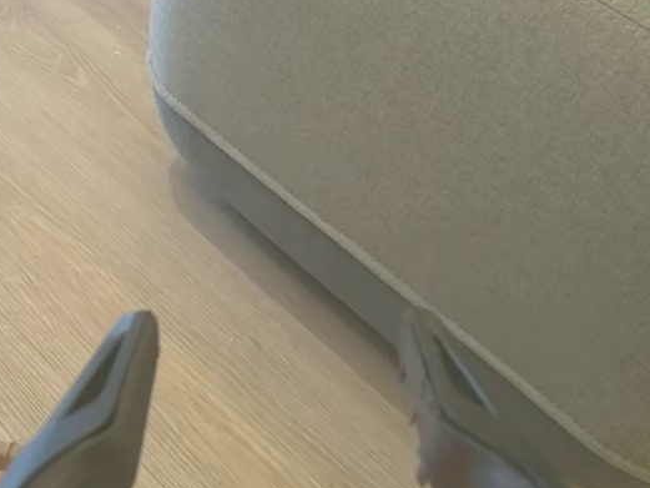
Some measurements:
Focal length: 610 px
Comparing the spot at x=273, y=134 and the spot at x=35, y=167, the smaller distance from the camera belongs to the spot at x=273, y=134.
Comparing the spot at x=353, y=266 and the spot at x=539, y=107, the smaller distance from the camera belongs to the spot at x=539, y=107.
Comparing the spot at x=154, y=195 and the spot at x=579, y=250, the smaller distance from the camera belongs to the spot at x=579, y=250.
The distance between the camera and the spot at x=241, y=75 comes out to 46 cm.
The 3D distance between the spot at x=579, y=250 and the spot at x=35, y=167 comes to 49 cm.
